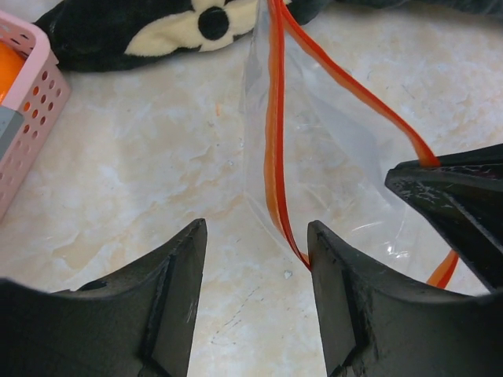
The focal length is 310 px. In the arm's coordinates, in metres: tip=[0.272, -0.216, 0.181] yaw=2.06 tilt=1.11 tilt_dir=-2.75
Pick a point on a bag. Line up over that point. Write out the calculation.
Bag: at (324, 141)
Where the gripper would land: (226, 245)
Gap right in the image ≈ 0.106 m
Gap up in the image ≈ 0.117 m
Image right, in the arm's axes = (cos(yaw), sin(yaw)) = (cos(2.06), sin(2.06)) = (-0.470, 0.883)
Image up, in the arm's axes = (-sin(yaw), cos(yaw)) = (-0.883, -0.470)
Move = gap right * image right + gap up * image up = 0.106 * (-0.470, 0.883) + 0.117 * (-0.883, -0.470) = (-0.153, 0.039) m
Goal = tip + move = (0.272, -0.216) + (-0.153, 0.039) = (0.119, -0.177) m
Distance to move = sqrt((-0.153)^2 + 0.039^2) = 0.158 m
Lined up before moving (within 0.02 m)? 0.158 >= 0.02, so no
